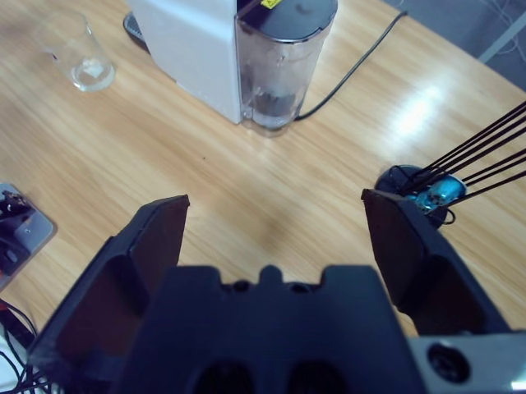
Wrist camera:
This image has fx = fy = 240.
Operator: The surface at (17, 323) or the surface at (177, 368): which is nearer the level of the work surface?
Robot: the surface at (17, 323)
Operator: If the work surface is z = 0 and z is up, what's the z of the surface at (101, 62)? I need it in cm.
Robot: 3.0 centimetres
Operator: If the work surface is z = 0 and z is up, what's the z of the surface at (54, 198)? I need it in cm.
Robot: 0.0 centimetres
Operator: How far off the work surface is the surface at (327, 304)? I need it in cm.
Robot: 28.3 centimetres
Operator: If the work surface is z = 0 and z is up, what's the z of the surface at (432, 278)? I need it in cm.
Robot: 26.0 centimetres
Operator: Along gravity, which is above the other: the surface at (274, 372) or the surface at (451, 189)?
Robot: the surface at (274, 372)
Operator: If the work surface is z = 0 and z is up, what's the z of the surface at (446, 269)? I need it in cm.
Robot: 26.6 centimetres
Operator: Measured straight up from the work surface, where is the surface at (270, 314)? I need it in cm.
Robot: 28.3 centimetres
